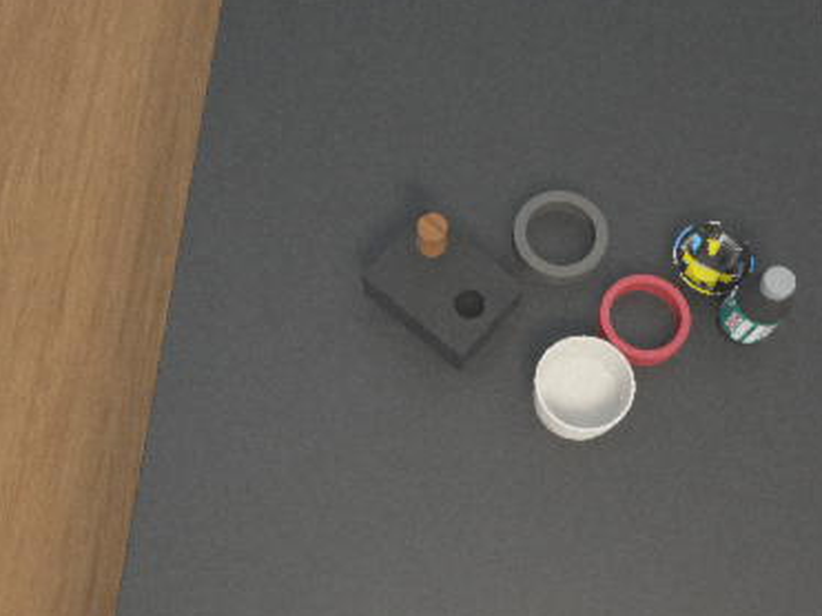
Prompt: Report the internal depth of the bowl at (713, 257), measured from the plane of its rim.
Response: 2.7 centimeters

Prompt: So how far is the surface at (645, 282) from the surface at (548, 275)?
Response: 10.2 centimeters

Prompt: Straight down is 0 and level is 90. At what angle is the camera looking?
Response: 20°

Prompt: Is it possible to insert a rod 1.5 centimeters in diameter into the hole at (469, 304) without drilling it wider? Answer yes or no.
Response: Yes

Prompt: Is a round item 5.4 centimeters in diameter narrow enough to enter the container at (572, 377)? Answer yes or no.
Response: Yes

